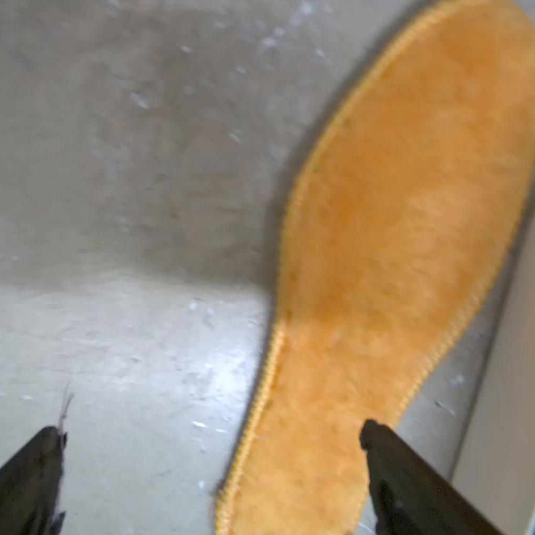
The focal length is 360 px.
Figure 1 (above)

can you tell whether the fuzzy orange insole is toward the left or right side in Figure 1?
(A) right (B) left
A
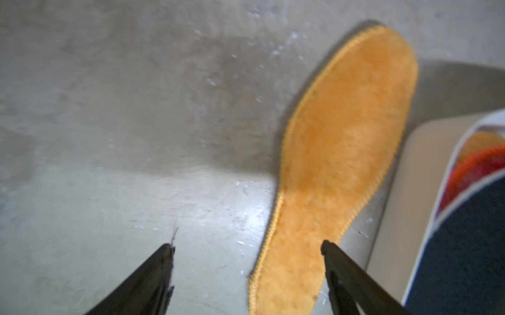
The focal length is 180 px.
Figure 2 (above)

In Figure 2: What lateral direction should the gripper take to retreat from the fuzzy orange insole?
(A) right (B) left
B
